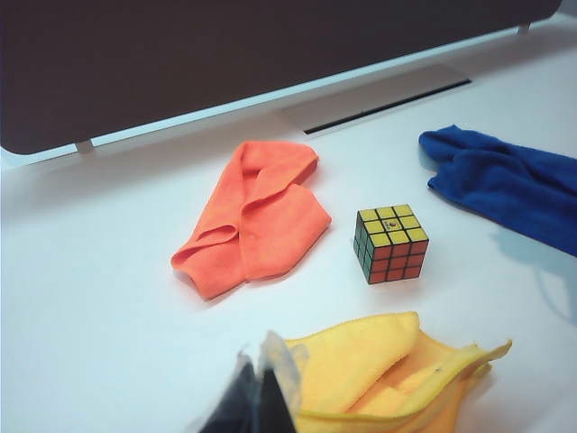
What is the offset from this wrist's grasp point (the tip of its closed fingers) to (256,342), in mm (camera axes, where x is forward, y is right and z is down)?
(295, -29, 81)

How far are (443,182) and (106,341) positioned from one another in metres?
0.436

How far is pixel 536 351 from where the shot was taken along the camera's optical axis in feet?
1.237

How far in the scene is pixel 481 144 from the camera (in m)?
0.598

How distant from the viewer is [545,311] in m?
0.409

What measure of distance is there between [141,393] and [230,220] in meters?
0.194

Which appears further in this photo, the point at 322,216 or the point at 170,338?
the point at 322,216

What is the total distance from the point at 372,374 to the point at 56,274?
360mm

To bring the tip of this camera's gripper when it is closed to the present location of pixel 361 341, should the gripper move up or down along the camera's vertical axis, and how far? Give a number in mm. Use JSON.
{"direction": "down", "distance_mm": 66}

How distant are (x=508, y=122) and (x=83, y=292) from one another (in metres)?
0.671

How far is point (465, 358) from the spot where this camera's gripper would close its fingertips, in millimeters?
250

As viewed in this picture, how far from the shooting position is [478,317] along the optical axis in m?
0.405

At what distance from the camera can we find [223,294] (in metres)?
0.432

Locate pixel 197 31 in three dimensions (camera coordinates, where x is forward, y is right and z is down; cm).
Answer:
(60.7, -14.5, -27.5)

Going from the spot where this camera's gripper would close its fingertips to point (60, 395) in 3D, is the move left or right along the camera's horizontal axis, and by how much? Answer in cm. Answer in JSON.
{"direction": "left", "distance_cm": 19.5}

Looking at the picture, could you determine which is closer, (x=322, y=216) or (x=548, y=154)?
(x=322, y=216)

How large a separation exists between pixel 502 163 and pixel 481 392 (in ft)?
1.014

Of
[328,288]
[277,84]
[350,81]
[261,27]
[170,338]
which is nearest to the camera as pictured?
[170,338]

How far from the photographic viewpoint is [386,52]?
0.817m

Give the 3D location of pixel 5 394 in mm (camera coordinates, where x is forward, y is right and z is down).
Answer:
(357, -255, 155)

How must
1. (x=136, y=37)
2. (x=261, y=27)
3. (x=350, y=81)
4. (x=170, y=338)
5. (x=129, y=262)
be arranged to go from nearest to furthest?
(x=170, y=338) → (x=129, y=262) → (x=136, y=37) → (x=261, y=27) → (x=350, y=81)

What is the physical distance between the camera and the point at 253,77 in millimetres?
699

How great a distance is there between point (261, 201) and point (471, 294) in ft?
0.846

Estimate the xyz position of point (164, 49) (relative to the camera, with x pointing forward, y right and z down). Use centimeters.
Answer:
(59.8, -19.1, -24.5)

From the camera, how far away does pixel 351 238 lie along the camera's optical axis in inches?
19.25

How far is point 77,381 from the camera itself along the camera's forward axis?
36.6 centimetres
